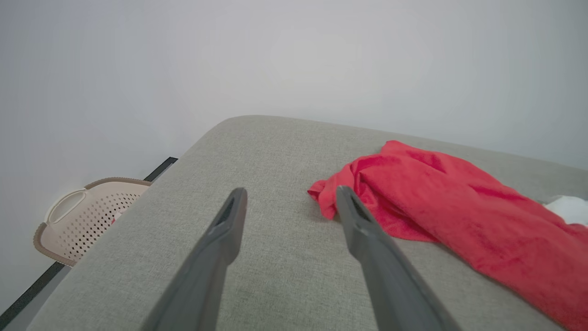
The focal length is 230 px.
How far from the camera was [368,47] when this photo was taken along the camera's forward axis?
0.464 meters

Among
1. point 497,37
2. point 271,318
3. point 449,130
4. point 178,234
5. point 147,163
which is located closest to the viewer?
point 271,318

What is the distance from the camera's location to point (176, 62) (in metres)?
0.587

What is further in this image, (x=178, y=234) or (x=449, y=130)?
(x=449, y=130)

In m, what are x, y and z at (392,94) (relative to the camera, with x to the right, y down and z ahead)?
(0.228, -0.145, 0.506)

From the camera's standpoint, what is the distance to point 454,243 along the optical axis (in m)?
0.218

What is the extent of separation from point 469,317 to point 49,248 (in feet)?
2.325

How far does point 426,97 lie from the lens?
0.492 meters

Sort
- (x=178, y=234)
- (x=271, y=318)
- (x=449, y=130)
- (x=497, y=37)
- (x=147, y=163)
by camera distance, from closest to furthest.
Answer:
(x=271, y=318), (x=178, y=234), (x=497, y=37), (x=449, y=130), (x=147, y=163)

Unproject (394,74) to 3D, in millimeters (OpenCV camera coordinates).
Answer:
(222, -181, 481)

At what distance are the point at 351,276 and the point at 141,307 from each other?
0.604 ft

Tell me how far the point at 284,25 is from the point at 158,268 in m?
0.485

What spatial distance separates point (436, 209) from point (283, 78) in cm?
43.7

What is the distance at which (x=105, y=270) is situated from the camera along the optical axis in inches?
8.30

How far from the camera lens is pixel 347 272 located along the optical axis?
0.207m

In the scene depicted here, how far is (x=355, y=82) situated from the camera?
512 millimetres

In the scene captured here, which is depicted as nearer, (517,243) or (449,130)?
(517,243)

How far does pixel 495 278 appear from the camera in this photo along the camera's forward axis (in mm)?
196

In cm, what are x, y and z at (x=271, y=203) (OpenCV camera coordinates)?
(-2.5, 5.5, 27.5)

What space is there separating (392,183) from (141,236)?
0.934ft

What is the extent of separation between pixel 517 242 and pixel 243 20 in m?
0.578

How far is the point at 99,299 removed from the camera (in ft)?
0.624

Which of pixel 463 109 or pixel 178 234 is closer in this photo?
pixel 178 234
